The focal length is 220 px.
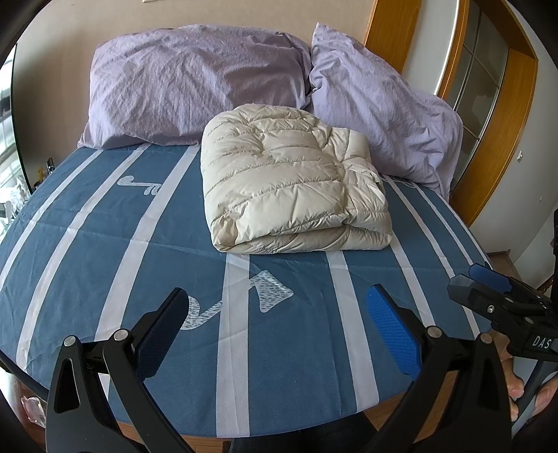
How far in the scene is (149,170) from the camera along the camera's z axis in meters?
0.342

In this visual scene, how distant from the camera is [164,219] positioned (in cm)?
26.7

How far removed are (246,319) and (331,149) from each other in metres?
0.295

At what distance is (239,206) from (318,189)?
9.0 cm

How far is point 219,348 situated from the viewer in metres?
0.170

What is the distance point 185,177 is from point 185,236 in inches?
5.73

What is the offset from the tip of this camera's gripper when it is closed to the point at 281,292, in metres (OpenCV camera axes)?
(0.004, 0.037, 0.098)

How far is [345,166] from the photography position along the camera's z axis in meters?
0.321

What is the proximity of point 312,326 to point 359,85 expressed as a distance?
0.542 metres

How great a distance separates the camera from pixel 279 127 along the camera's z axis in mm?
330

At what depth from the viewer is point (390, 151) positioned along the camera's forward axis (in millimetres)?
493

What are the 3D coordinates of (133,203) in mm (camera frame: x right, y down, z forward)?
(-222, -36, 274)

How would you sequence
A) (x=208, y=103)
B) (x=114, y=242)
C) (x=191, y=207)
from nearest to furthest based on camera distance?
1. (x=114, y=242)
2. (x=191, y=207)
3. (x=208, y=103)

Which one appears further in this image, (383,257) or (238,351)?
(383,257)

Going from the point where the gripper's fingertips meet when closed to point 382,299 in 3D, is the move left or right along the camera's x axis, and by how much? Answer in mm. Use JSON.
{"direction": "right", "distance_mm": 50}

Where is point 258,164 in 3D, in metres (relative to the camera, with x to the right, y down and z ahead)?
(-0.025, -0.078, 0.261)

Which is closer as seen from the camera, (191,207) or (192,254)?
(192,254)

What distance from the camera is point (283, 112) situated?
357 millimetres

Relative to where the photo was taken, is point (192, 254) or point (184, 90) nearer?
point (192, 254)

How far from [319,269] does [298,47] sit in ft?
1.734

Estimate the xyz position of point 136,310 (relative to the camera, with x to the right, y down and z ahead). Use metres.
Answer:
(-0.143, 0.084, 0.170)

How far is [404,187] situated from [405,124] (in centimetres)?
18.3

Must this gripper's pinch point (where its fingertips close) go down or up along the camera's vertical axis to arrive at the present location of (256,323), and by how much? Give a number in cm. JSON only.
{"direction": "down", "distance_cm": 6.0}

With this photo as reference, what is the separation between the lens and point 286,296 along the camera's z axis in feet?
0.744

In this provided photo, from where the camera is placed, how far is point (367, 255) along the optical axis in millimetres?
300

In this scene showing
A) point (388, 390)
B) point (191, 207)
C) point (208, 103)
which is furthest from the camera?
point (208, 103)

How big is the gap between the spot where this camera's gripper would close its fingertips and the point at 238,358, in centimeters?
9.9
